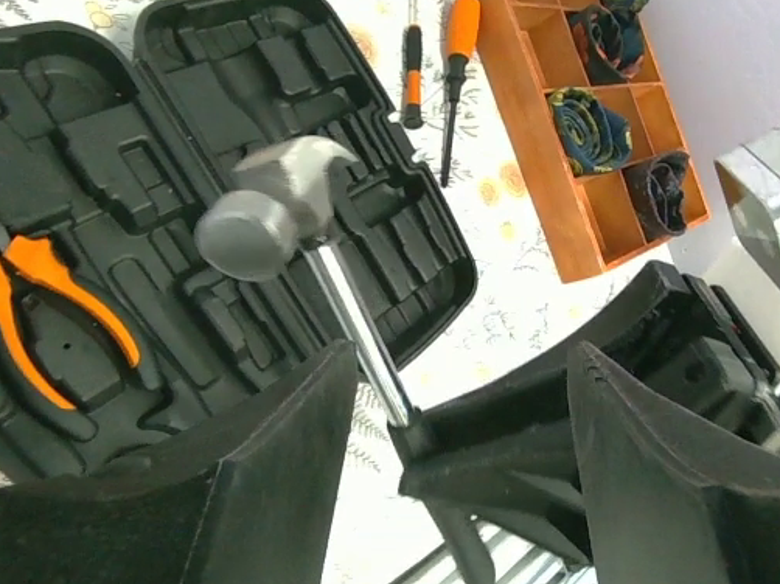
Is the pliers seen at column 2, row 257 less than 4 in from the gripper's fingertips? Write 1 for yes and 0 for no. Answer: 0
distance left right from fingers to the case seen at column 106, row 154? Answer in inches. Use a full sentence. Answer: The horizontal offset in the image from the tool tip to the case seen at column 106, row 154 is 7.1 in left.
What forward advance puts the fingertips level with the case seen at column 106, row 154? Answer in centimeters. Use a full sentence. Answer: In the pointing direction, the distance still to close between the jaws and the case seen at column 106, row 154 is 16.1 cm.
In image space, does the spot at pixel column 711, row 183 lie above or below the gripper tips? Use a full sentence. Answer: The spot at pixel column 711, row 183 appears above the gripper tips in the picture.
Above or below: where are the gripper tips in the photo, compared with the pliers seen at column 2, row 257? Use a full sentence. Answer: In the photo, the gripper tips are below the pliers seen at column 2, row 257.
